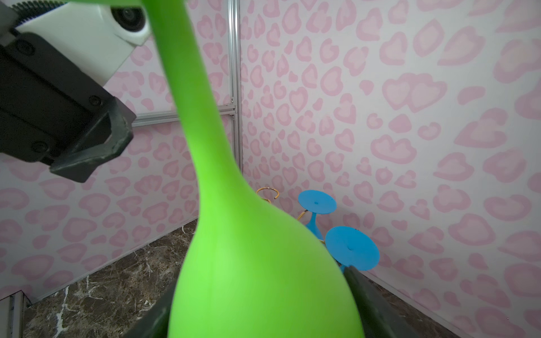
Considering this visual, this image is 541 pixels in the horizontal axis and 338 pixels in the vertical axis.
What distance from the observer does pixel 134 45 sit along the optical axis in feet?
0.527

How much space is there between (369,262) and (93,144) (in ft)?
1.063

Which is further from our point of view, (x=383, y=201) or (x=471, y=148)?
(x=383, y=201)

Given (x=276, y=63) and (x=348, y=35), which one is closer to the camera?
(x=348, y=35)

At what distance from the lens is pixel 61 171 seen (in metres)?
0.128

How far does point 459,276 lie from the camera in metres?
0.456

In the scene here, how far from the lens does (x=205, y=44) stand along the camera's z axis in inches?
26.23

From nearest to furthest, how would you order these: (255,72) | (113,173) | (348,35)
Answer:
(348,35)
(113,173)
(255,72)

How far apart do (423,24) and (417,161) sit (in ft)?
0.902

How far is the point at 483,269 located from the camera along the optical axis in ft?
1.391

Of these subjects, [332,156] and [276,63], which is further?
[276,63]

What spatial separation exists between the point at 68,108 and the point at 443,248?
70.1 centimetres

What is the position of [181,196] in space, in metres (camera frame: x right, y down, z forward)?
(-0.361, 0.102, 0.780)

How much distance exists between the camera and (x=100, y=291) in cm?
51.4

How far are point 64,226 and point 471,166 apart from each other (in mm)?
1030

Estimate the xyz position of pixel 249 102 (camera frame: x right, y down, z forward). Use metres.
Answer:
(-0.081, -0.260, 0.785)

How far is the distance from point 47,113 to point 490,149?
0.642 m

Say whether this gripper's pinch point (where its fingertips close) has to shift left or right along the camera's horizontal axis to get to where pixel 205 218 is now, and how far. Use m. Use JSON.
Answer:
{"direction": "left", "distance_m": 0.020}

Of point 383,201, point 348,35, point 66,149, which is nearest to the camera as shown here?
point 66,149

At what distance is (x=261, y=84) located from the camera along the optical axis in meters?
0.716

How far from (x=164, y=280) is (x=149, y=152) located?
0.382 metres

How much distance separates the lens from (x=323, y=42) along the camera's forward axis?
0.533 meters

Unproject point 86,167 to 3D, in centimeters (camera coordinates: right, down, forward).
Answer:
(-12.0, -0.2, 12.4)

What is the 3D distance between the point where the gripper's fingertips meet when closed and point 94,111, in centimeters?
17.4

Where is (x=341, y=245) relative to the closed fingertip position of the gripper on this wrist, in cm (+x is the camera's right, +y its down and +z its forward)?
(11.0, 5.6, 18.9)

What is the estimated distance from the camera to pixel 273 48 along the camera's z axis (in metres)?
0.640

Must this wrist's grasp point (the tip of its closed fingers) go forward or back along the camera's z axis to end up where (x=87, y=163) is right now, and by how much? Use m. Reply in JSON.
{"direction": "forward", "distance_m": 0.023}
